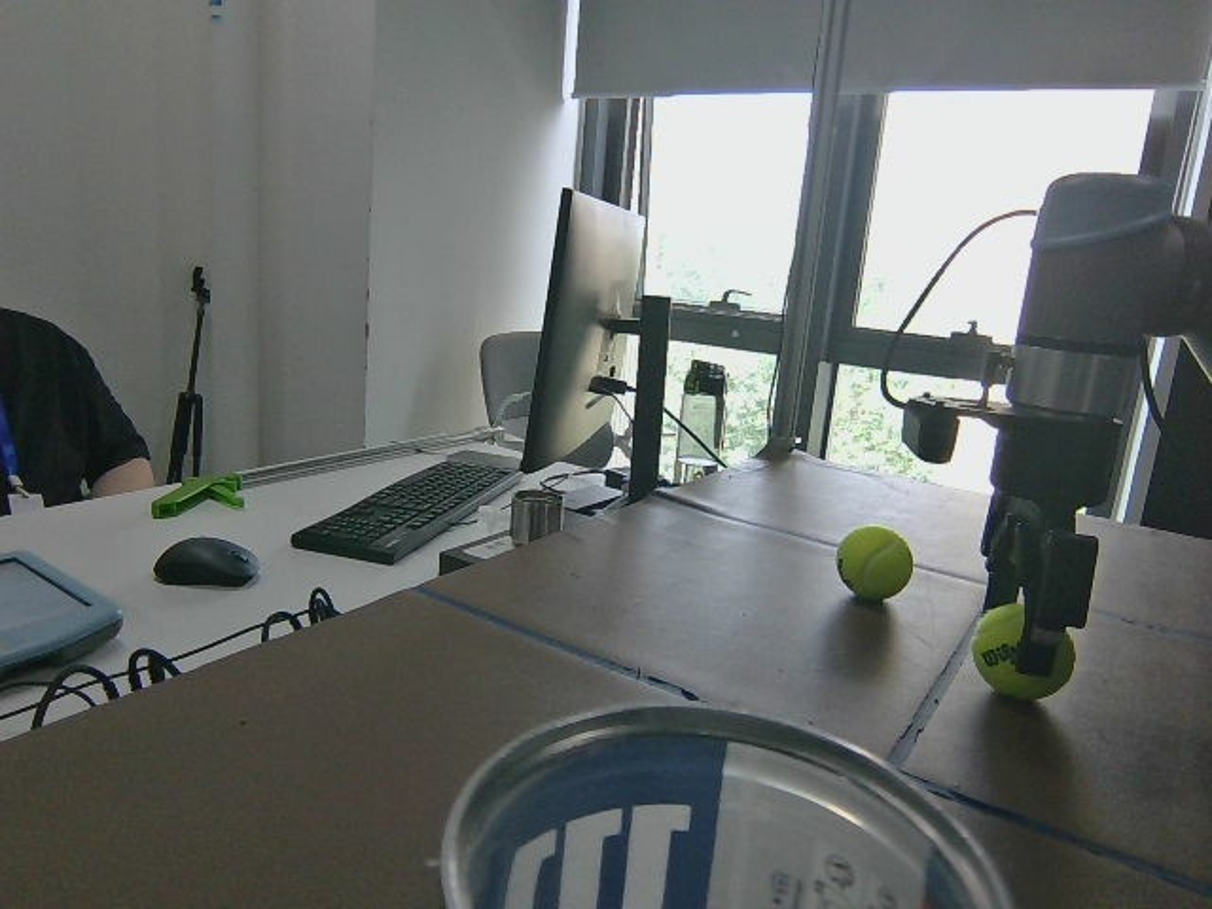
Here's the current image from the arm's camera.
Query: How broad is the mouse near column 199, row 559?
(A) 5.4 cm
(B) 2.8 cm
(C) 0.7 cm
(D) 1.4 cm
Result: (A) 5.4 cm
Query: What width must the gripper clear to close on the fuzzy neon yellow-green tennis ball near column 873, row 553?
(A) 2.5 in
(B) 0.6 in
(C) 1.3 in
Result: (A) 2.5 in
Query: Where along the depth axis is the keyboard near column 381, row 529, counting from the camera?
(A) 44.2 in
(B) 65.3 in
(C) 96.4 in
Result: (A) 44.2 in
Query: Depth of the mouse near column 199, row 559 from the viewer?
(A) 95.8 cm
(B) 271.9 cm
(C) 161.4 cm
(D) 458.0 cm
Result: (A) 95.8 cm
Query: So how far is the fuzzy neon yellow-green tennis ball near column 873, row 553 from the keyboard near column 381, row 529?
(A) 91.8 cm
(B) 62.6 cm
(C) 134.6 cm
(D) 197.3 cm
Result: (B) 62.6 cm
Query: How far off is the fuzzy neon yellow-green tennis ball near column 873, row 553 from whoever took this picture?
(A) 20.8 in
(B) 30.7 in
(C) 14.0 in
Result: (B) 30.7 in
